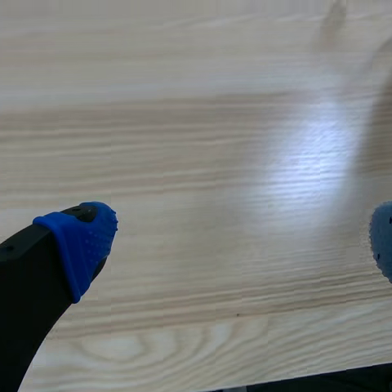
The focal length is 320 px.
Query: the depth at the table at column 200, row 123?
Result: 24.2 cm
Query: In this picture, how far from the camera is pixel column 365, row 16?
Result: 28.1 cm
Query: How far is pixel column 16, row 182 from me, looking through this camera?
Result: 22.5 cm
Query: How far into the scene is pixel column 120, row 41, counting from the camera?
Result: 27.1 cm
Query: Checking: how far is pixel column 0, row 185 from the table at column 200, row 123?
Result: 14.4 cm
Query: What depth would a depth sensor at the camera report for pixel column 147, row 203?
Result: 21.9 cm
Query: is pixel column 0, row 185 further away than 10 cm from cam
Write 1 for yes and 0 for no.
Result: 1
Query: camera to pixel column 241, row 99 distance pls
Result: 25.0 cm
